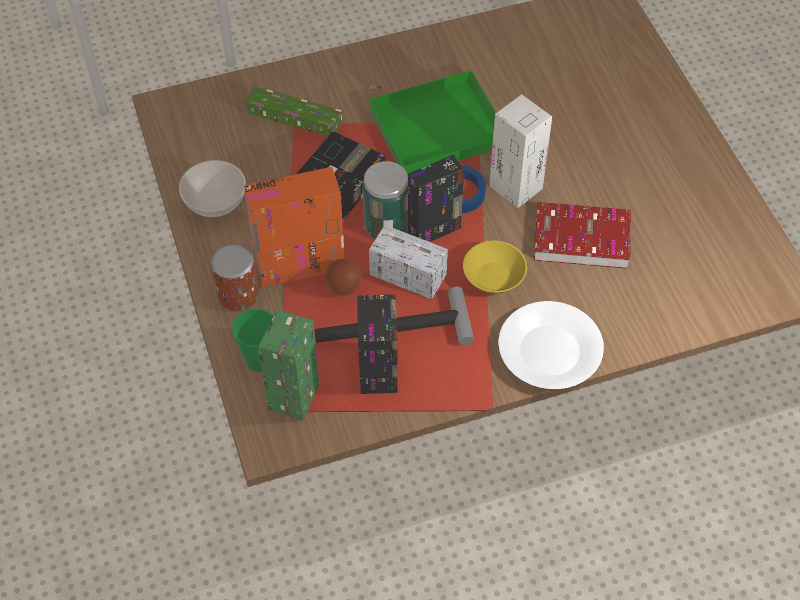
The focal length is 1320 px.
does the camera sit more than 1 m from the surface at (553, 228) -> yes
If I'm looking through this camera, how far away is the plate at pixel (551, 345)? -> Looking through the camera, the plate at pixel (551, 345) is about 2.34 m away.
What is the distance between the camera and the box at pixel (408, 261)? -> In camera coordinates, the box at pixel (408, 261) has a depth of 2.35 m.
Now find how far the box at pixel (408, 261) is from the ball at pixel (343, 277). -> The ball at pixel (343, 277) and the box at pixel (408, 261) are 0.12 m apart.
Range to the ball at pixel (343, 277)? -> In this image, the depth of the ball at pixel (343, 277) is roughly 2.35 m.
